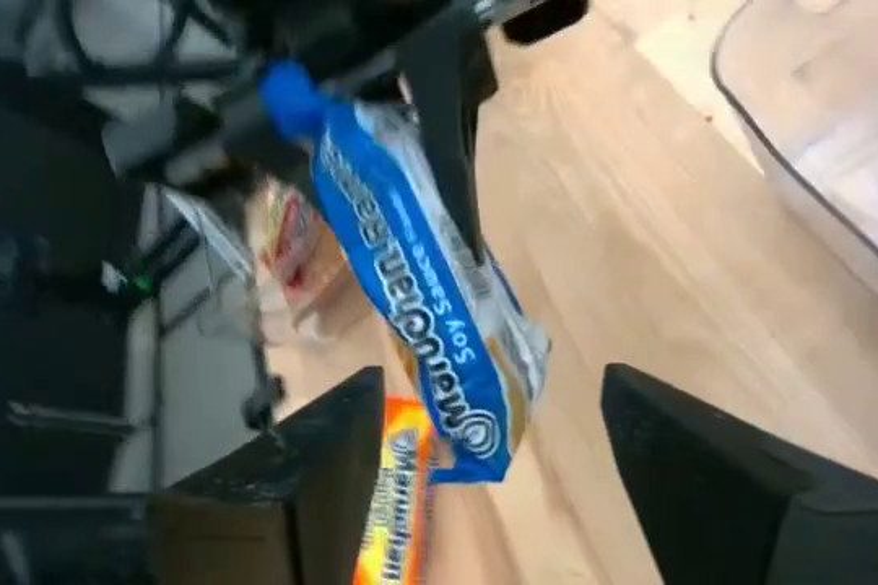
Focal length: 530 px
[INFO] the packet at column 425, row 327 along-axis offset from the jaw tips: 1.8 in.
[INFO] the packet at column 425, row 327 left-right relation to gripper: Left.
